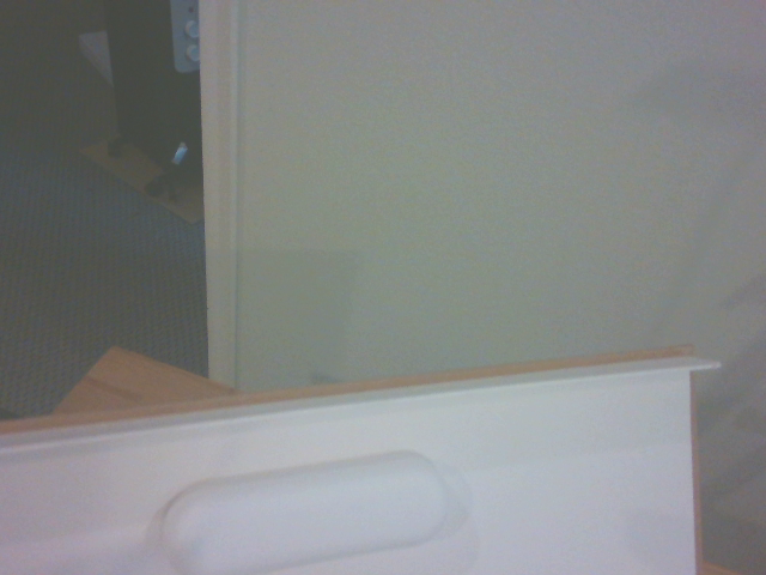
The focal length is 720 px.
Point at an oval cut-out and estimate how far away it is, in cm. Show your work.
Pixel: (311, 522)
Edge pixels: (162, 538), (454, 494)
Apparent size = sqrt((454 - 162)^2 + (538 - 494)^2) = 295 px
True size ≈ 13.3 cm
Distance from the camera = focal length * true size / apparent size = 720 * 13.3 / 295 = 32.5 cm
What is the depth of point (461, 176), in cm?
75.7
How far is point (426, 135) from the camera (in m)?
0.743
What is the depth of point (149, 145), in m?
2.219
